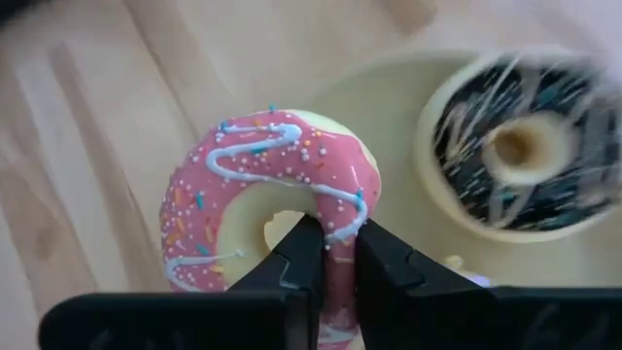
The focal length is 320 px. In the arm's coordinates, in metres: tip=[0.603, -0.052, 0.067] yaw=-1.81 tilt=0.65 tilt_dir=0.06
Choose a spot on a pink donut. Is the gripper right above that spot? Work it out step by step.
Pink donut: pixel (334, 228)
Where the gripper would land: (339, 226)
Error right in the picture ≈ 0.002 m
Error up in the picture ≈ -0.003 m
Picture right, in the arm's axes = (cos(yaw), sin(yaw)) = (cos(-1.81), sin(-1.81)) = (-0.237, -0.972)
Picture up, in the arm's axes = (-sin(yaw), cos(yaw)) = (0.972, -0.237)
Move = error right × picture right + error up × picture up = 0.002 × (-0.237, -0.972) + (-0.003) × (0.972, -0.237) = (-0.003, -0.001) m
New position = tip + move = (0.603, -0.052) + (-0.003, -0.001) = (0.600, -0.053) m
Length of the move = √((-0.003)² + (-0.001)²) = 0.003 m
Lined up (within 0.02 m)? 0.003 < 0.02, so yes
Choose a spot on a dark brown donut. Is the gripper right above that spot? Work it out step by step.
Dark brown donut: pixel (526, 146)
Where the gripper would land: (339, 226)
Error right in the picture ≈ 0.075 m
Error up in the picture ≈ 0.034 m
Picture right, in the arm's axes = (cos(yaw), sin(yaw)) = (cos(-1.81), sin(-1.81)) = (-0.237, -0.972)
Picture up, in the arm's axes = (-sin(yaw), cos(yaw)) = (0.972, -0.237)
Move = error right × picture right + error up × picture up = 0.075 × (-0.237, -0.972) + 0.034 × (0.972, -0.237) = (0.015, -0.081) m
New position = tip + move = (0.603, -0.052) + (0.015, -0.081) = (0.618, -0.133) m
Length of the move = √(0.015² + (-0.081)²) = 0.082 m
Lined up (within 0.02 m)? 0.082 ≥ 0.02, so no
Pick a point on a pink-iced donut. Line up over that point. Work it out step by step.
Pink-iced donut: pixel (272, 194)
Where the gripper would land: (339, 226)
Error right in the picture ≈ -0.016 m
Error up in the picture ≈ 0.007 m
Picture right, in the arm's axes = (cos(yaw), sin(yaw)) = (cos(-1.81), sin(-1.81)) = (-0.237, -0.972)
Picture up, in the arm's axes = (-sin(yaw), cos(yaw)) = (0.972, -0.237)
Move = error right × picture right + error up × picture up = -0.016 × (-0.237, -0.972) + 0.007 × (0.972, -0.237) = (0.011, 0.014) m
New position = tip + move = (0.603, -0.052) + (0.011, 0.014) = (0.614, -0.038) m
Length of the move = √(0.011² + 0.014²) = 0.018 m
Lined up before the move (within 0.02 m)? 0.018 < 0.02, so yes
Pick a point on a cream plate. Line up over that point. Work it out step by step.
Cream plate: pixel (408, 97)
Where the gripper would land: (339, 226)
Error right in the picture ≈ 0.033 m
Error up in the picture ≈ 0.073 m
Picture right, in the arm's axes = (cos(yaw), sin(yaw)) = (cos(-1.81), sin(-1.81)) = (-0.237, -0.972)
Picture up, in the arm's axes = (-sin(yaw), cos(yaw)) = (0.972, -0.237)
Move = error right × picture right + error up × picture up = 0.033 × (-0.237, -0.972) + 0.073 × (0.972, -0.237) = (0.063, -0.049) m
New position = tip + move = (0.603, -0.052) + (0.063, -0.049) = (0.666, -0.101) m
Length of the move = √(0.063² + (-0.049)²) = 0.080 m
Lined up before the move (within 0.02 m)? 0.080 ≥ 0.02, so no
